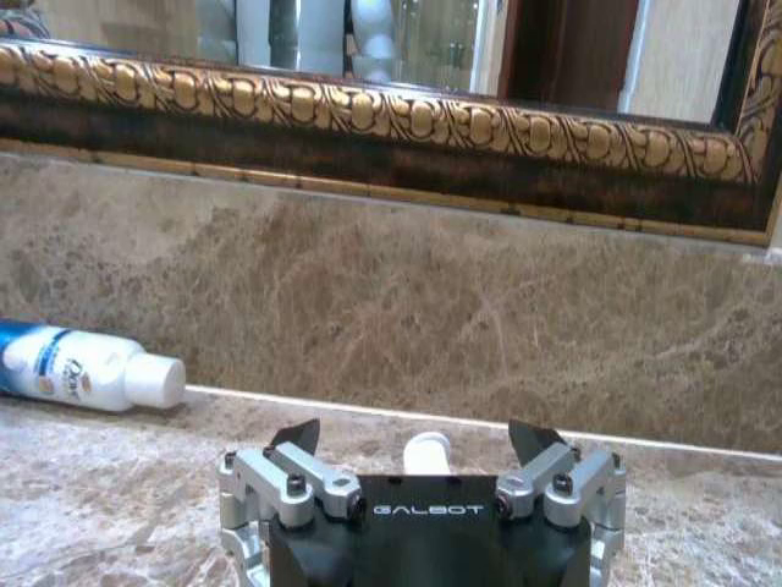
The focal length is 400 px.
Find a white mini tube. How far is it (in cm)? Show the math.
Position in the image: (425, 454)
Edge pixels: (403, 453), (449, 453)
Size in the image = 449 - 403 = 46 px
True size ~ 2.5 cm
Depth = focal length * true size / size in the image = 400 * 2.5 / 46 = 21.7 cm
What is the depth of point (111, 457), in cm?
23.7
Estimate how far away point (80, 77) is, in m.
0.26
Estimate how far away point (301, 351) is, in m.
0.30
